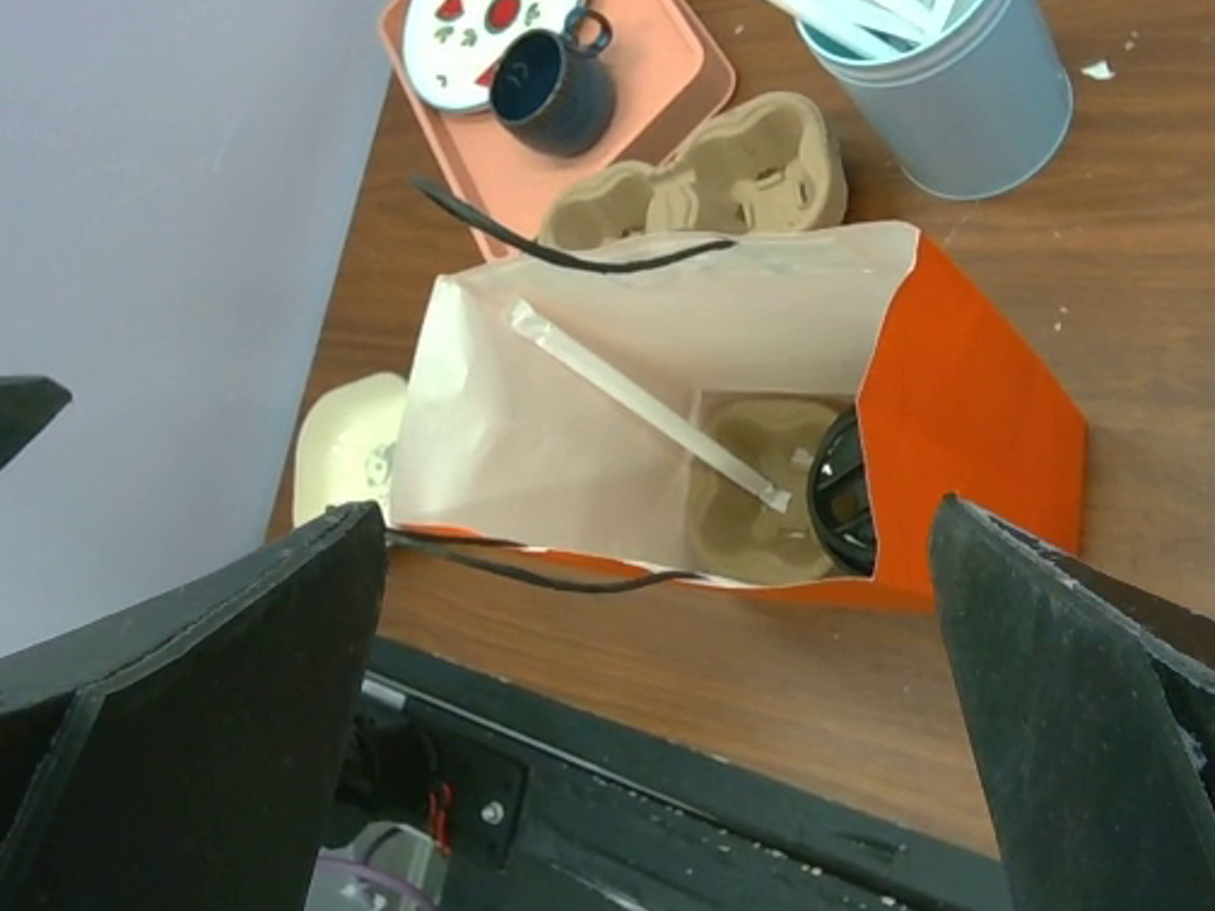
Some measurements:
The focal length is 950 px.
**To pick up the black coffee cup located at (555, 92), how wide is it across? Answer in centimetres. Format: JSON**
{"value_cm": 8.9}

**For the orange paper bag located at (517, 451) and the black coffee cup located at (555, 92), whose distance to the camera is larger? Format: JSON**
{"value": "black coffee cup"}

